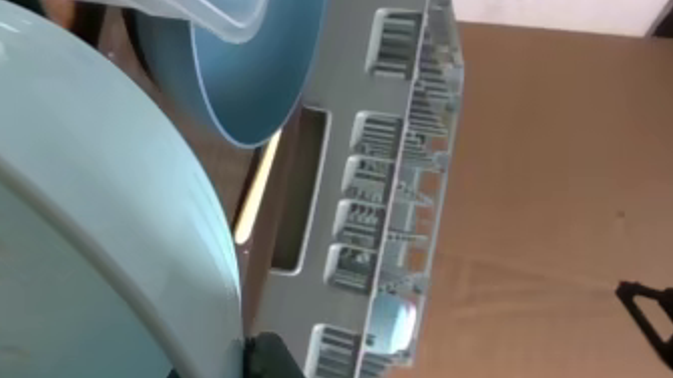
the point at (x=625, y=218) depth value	45 inches
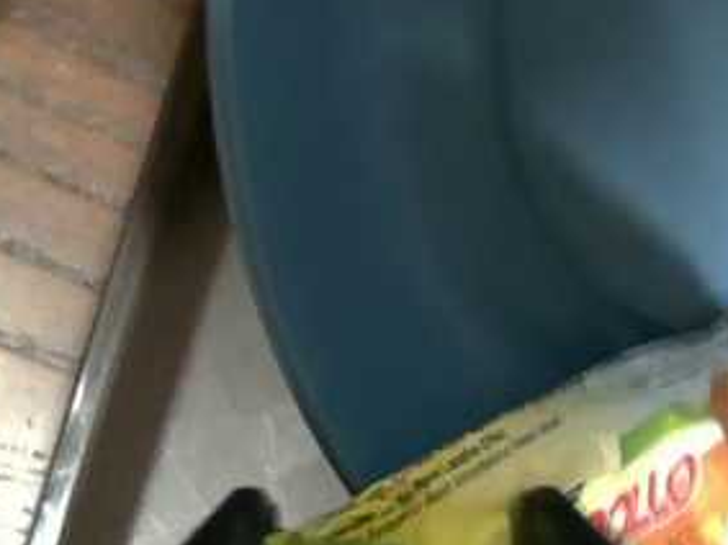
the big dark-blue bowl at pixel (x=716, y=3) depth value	5 inches
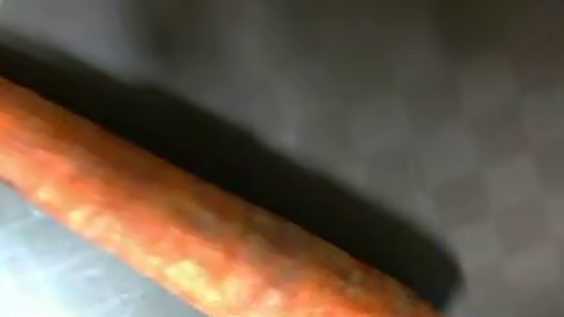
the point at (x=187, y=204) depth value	5 inches
